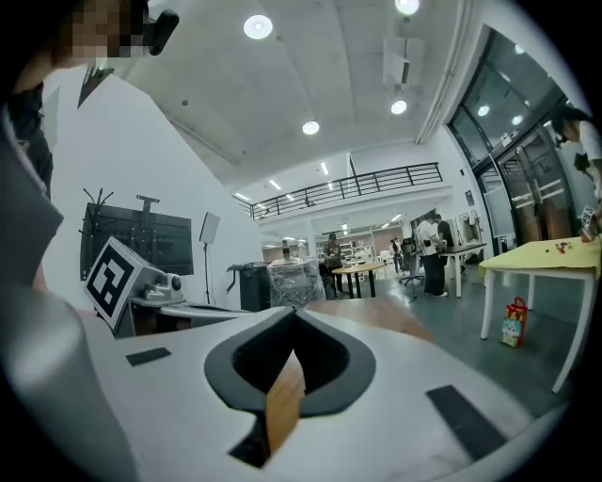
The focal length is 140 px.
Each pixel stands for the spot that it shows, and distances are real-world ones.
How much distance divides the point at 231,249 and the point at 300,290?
162.5 centimetres

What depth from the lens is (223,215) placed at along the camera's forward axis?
236.8cm

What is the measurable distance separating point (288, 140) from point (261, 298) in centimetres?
541.2

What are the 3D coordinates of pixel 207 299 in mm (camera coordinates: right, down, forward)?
(-1252, 838, 1688)

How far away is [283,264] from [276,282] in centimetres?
21.8

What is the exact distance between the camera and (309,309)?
0.817 meters

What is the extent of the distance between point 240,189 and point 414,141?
7814 mm

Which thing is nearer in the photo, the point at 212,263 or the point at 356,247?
the point at 212,263

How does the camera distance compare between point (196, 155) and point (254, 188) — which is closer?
point (196, 155)

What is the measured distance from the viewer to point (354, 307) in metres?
0.741

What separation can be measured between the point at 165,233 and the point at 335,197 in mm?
4680

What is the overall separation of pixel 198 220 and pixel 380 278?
4824mm

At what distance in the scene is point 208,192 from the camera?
6.784 ft

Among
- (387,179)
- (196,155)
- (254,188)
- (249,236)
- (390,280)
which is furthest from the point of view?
(254,188)

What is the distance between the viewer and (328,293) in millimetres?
2211

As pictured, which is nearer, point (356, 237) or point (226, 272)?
point (226, 272)

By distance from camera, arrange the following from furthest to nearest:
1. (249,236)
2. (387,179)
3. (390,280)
(387,179), (390,280), (249,236)

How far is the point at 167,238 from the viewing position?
117.9 cm

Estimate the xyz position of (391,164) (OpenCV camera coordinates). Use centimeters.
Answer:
(331.9, -265.8, 416.5)

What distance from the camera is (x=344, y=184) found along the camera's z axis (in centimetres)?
455.1

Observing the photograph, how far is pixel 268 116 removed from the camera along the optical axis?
3.661m

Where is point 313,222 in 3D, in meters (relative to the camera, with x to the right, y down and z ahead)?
(0.553, -0.589, 4.983)

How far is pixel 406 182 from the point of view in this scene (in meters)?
3.846
